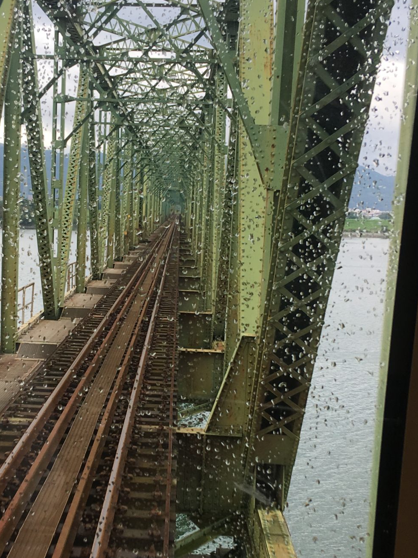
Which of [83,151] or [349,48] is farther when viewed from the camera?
[83,151]

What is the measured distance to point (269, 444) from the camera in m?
3.83

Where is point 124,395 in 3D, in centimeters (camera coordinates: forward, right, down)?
(823, -114, 156)

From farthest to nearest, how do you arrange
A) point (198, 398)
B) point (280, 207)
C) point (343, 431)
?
point (198, 398)
point (280, 207)
point (343, 431)

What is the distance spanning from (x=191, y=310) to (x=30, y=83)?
8521 millimetres

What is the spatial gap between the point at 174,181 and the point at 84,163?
57.8 m

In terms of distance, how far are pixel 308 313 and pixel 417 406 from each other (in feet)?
6.59

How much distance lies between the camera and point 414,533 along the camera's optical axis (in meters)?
1.25

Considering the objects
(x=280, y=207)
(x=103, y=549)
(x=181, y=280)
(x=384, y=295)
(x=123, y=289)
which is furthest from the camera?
(x=181, y=280)

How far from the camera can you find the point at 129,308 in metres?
15.8

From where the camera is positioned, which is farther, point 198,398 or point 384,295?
point 198,398

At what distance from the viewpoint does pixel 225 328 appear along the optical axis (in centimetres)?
1119

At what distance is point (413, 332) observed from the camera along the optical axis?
127 cm

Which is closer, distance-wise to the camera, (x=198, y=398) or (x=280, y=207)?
(x=280, y=207)

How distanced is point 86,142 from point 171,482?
12361 millimetres

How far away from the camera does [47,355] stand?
9653 mm

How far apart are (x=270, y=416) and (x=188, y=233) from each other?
170 feet

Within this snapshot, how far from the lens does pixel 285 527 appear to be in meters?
4.43

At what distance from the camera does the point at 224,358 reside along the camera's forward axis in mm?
9628

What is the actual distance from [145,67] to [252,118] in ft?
51.6

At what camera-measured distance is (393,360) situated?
128 cm

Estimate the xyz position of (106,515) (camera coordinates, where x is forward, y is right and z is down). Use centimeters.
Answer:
(472, -80, 186)

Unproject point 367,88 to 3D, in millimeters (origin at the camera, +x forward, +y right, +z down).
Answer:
(2598, 606, -734)
